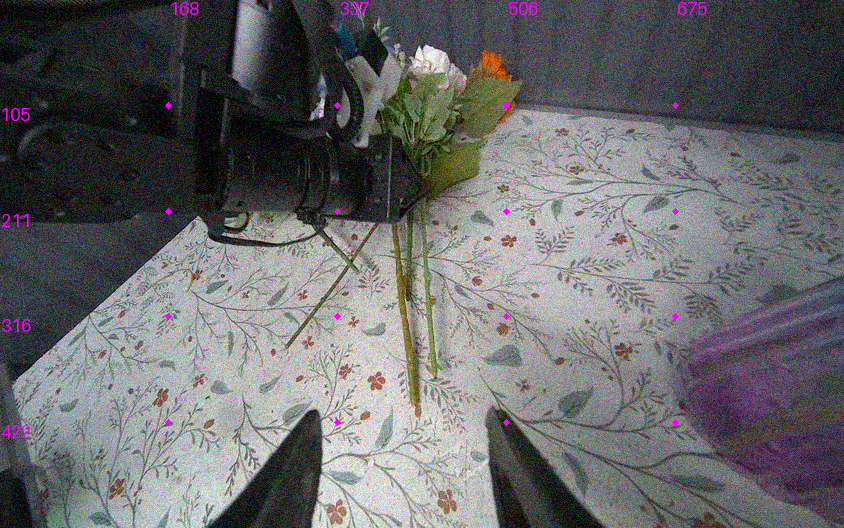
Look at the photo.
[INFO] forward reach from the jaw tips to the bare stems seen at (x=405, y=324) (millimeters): 172
